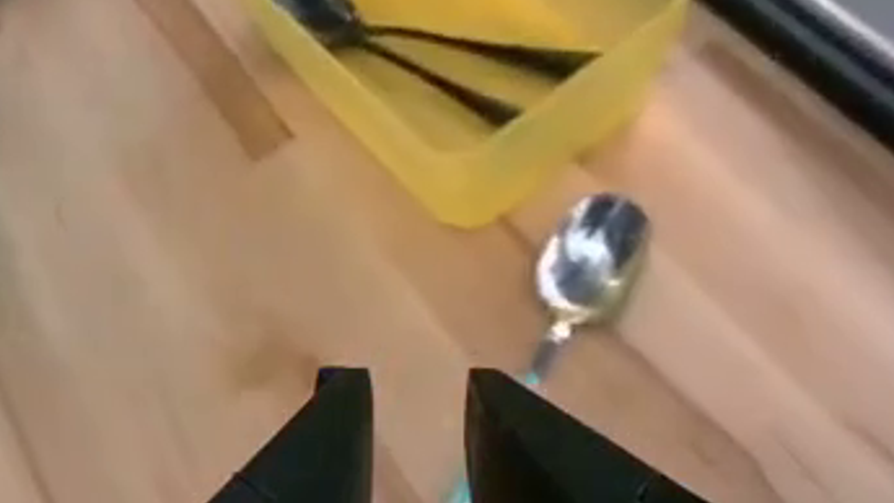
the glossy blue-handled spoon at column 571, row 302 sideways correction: 69 millimeters right
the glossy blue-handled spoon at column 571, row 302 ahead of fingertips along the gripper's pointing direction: 193 millimeters
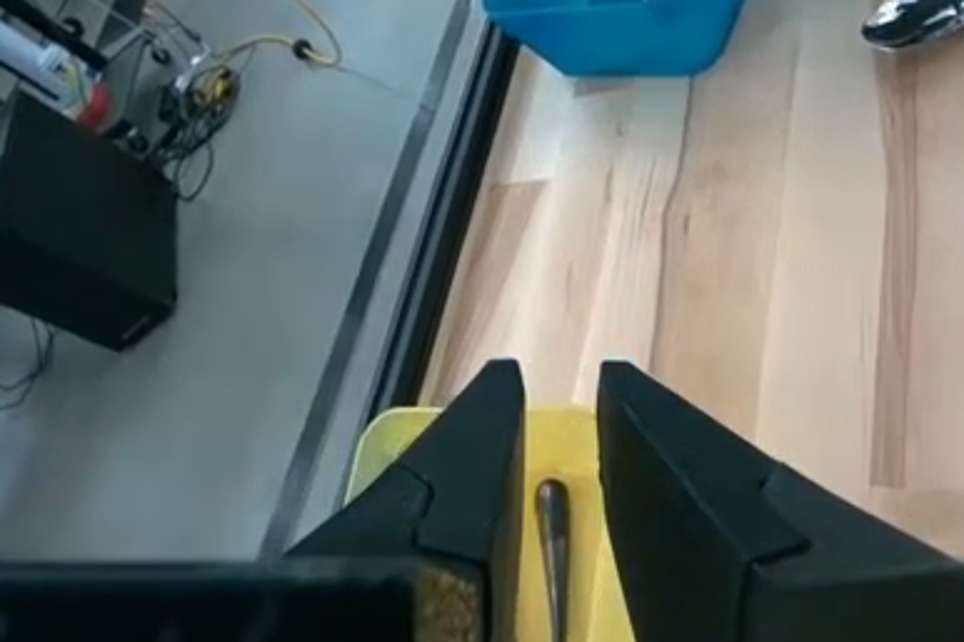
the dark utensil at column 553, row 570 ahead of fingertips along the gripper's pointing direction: 176 millimeters
